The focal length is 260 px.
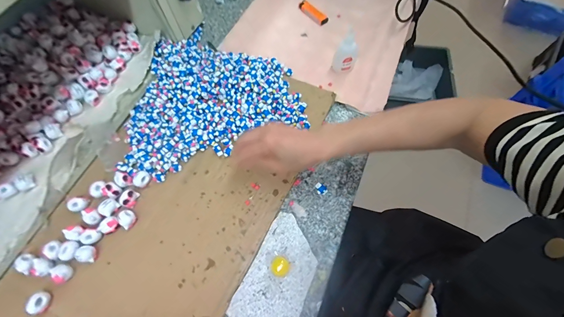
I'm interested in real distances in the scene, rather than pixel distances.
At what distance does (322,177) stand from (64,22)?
0.58 m

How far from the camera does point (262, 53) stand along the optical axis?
1.861 feet

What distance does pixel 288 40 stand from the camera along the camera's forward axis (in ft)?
1.89

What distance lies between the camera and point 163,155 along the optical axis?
0.43 metres

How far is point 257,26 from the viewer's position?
1.980 ft

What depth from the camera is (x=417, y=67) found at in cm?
143.9

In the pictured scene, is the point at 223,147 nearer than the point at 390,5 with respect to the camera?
Yes

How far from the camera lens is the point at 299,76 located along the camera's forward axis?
1.725ft

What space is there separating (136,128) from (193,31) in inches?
10.03

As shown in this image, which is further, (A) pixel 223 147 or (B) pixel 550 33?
(B) pixel 550 33

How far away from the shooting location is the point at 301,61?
21.40 inches

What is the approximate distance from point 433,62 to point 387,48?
1.00 metres

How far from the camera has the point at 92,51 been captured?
0.49 metres

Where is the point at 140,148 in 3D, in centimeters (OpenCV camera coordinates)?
(-23.7, -1.8, 43.4)

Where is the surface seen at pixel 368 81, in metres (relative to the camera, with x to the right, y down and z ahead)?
(0.174, -0.155, 0.521)

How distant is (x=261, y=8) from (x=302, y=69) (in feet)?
0.72

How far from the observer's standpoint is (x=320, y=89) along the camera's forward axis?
506 millimetres

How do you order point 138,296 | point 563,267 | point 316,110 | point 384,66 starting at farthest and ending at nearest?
point 384,66
point 316,110
point 138,296
point 563,267

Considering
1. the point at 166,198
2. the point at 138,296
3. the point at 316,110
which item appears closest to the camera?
the point at 138,296

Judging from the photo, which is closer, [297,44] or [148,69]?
[148,69]

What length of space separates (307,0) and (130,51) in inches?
16.36

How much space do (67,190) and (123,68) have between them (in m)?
0.25

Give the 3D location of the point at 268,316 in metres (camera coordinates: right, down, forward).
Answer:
(-0.017, 0.211, 0.347)
